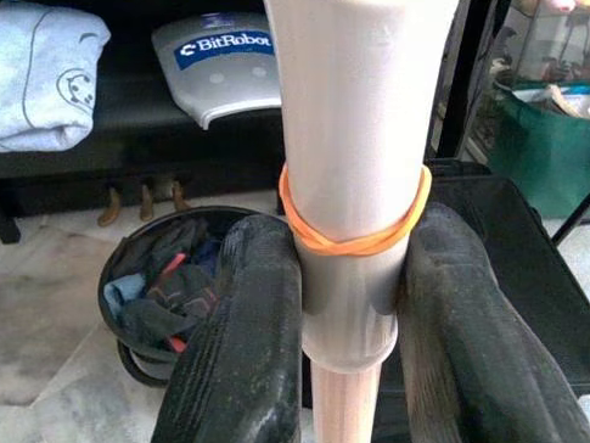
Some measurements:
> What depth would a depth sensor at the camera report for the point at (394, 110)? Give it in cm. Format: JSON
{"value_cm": 6.2}
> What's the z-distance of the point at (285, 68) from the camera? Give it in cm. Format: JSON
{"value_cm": 6.4}
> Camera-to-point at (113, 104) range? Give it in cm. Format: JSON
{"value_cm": 65.5}
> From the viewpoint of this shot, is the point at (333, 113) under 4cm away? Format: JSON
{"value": false}
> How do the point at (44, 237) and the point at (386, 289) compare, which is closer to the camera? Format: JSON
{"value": "point at (386, 289)"}
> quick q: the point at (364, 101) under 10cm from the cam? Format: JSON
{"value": true}
